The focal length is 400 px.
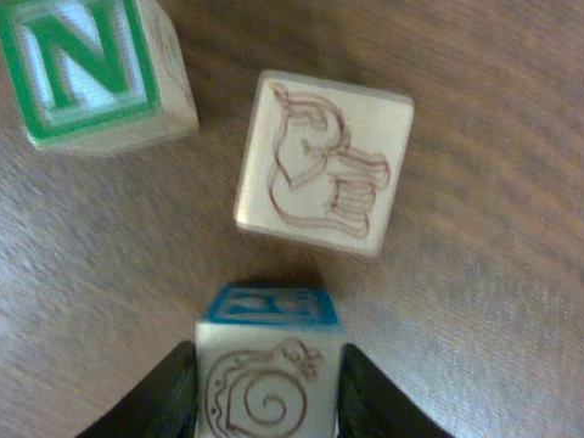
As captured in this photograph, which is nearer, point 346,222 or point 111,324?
point 346,222

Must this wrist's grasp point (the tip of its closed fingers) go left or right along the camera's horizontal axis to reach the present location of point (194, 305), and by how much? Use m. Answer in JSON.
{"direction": "left", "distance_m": 0.022}

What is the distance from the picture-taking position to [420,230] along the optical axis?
11.1 centimetres

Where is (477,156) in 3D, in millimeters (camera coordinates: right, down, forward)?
(50, -17, 109)

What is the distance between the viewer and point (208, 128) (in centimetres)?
10.8

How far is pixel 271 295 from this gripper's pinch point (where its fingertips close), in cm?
1.7

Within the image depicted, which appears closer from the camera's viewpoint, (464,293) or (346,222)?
(346,222)

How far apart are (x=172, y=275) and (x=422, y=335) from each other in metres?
0.073

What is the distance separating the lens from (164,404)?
0.216 ft

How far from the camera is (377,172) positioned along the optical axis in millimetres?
79

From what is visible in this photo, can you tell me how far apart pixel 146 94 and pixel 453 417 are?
11.8 cm

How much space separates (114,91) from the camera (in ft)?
0.253

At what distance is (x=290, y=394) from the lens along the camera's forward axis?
0.267 feet

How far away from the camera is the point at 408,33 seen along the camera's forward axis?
0.106m

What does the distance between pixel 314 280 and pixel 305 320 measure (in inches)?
1.07

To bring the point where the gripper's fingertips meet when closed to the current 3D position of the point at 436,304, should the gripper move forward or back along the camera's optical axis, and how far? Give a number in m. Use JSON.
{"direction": "forward", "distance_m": 0.018}

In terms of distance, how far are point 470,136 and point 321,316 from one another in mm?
63

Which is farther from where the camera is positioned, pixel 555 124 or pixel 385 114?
pixel 555 124

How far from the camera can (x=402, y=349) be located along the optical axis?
0.373 ft

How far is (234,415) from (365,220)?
48 mm

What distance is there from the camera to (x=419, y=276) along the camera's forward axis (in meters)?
0.112

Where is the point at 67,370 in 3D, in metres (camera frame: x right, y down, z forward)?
(-0.068, 0.046, 0.114)

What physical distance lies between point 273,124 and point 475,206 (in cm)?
6.4

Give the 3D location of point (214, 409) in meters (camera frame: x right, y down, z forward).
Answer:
(-0.016, 0.039, 0.081)

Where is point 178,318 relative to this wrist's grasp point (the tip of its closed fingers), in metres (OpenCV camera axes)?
(-0.026, -0.006, 0.018)
